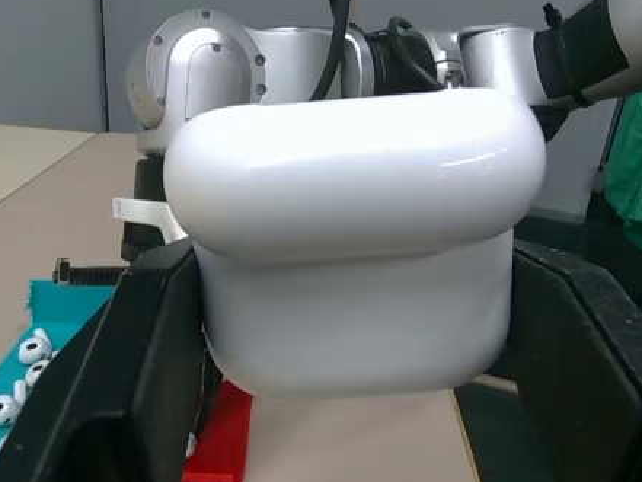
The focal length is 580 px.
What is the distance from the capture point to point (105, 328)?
7.0cm

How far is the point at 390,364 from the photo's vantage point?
0.090 metres

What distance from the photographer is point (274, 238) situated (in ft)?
0.244

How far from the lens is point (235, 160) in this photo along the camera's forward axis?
7.2 cm

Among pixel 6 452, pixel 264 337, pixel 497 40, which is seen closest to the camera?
pixel 6 452

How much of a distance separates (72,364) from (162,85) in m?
0.217

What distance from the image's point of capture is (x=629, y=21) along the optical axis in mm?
296

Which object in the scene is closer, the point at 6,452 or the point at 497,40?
the point at 6,452

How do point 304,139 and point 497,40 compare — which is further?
point 497,40

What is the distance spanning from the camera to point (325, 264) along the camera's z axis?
0.276ft

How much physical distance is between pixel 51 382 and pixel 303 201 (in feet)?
0.118

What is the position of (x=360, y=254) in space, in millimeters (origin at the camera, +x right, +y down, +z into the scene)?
(5, 2, 79)

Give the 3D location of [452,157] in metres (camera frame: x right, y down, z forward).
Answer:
(0.016, -0.010, 0.072)

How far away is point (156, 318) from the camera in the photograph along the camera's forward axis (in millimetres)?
71

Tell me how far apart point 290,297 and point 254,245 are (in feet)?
0.046

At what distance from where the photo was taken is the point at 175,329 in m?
0.077

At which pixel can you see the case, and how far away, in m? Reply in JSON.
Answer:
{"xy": [355, 252], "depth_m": 0.079}
